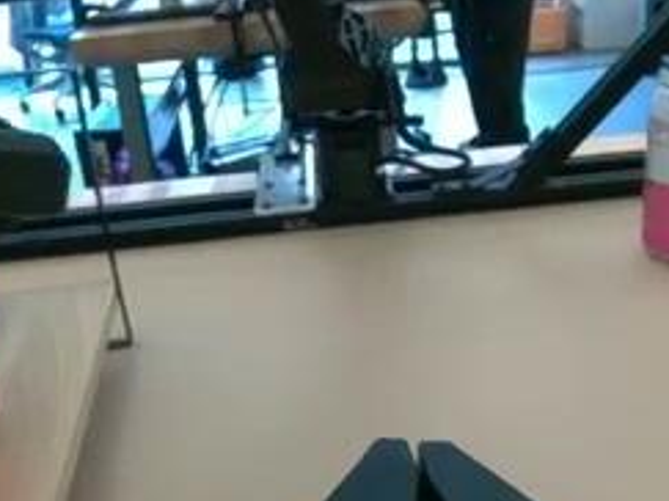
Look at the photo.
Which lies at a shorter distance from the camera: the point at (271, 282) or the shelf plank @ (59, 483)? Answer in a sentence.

The nearer to the camera, of the point at (271, 282) and the shelf plank @ (59, 483), is the shelf plank @ (59, 483).

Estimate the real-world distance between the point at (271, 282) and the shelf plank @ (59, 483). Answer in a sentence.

The point at (271, 282) and the shelf plank @ (59, 483) sit about 30.4 cm from each other.

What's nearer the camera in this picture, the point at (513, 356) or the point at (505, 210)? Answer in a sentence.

Out of the point at (513, 356) and the point at (505, 210), closest to the camera is the point at (513, 356).

